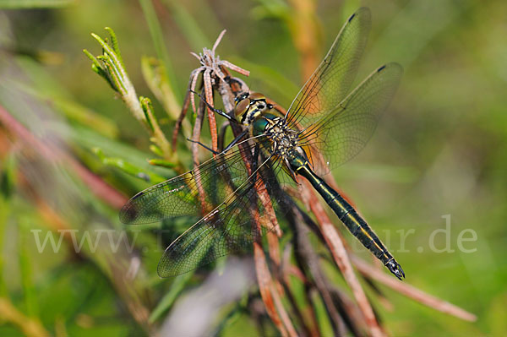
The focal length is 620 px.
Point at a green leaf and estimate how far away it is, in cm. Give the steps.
Pixel: (128, 167)
Endpoints: (93, 151), (161, 182)
Apparent size = sqrt((161 - 93)^2 + (182 - 151)^2) = 75 px
Real size: about 1.4 cm
Depth = focal length * real size / apparent size = 620 * 1.4 / 75 = 11.6 cm
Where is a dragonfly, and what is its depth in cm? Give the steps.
Pixel: (277, 152)
Endpoints: (158, 266), (396, 63)
Apparent size = sqrt((396 - 158)^2 + (266 - 63)^2) = 313 px
Real size: about 7.0 cm
Depth = focal length * real size / apparent size = 620 * 7.0 / 313 = 13.9 cm
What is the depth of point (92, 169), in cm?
13.7
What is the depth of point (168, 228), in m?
0.128
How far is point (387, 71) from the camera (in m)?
0.152
